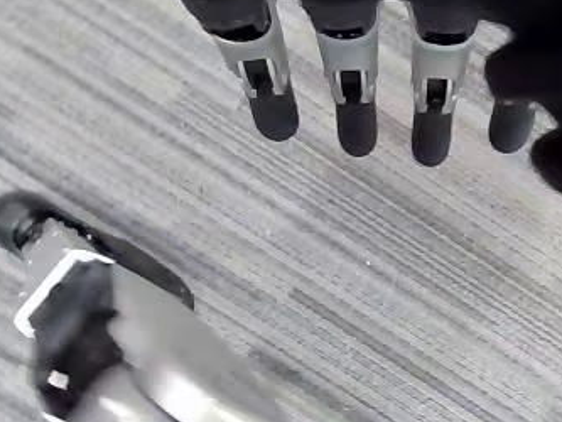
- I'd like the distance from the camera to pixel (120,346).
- about 11 inches
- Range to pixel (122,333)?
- about 11 inches
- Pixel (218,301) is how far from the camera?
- about 22 inches
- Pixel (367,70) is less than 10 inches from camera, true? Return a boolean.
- true
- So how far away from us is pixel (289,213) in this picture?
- about 22 inches
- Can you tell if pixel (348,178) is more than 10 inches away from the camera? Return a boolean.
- true
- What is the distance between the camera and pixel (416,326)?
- about 21 inches
